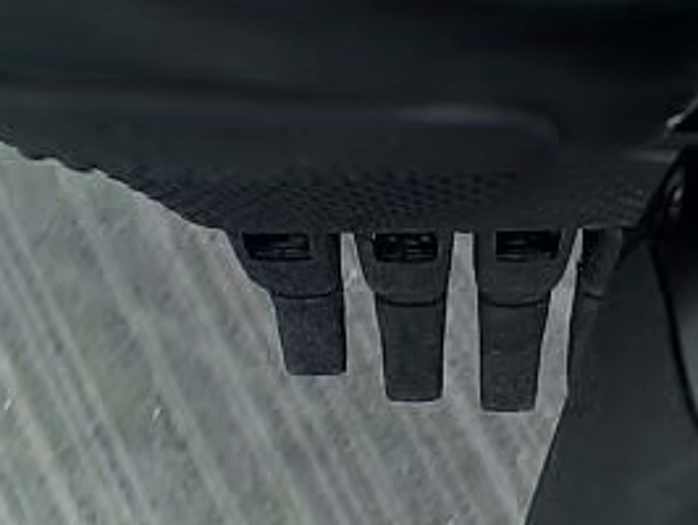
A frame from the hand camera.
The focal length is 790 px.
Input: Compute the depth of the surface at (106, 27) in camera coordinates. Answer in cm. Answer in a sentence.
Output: It's roughly 5.7 centimetres from the lens.
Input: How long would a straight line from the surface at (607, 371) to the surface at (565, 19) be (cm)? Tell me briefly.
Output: About 2.9 centimetres, straight-line.
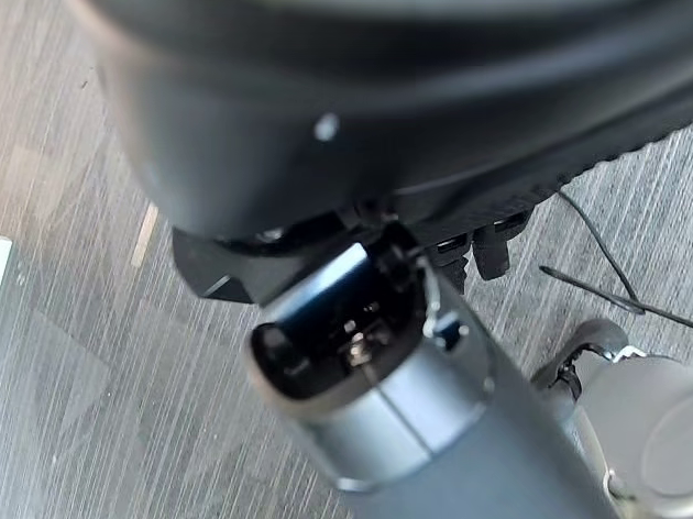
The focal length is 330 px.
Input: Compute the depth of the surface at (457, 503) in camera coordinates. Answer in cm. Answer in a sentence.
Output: It's roughly 6.1 centimetres from the lens.
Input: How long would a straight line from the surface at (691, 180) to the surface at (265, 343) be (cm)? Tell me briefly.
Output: About 64.5 centimetres, straight-line.
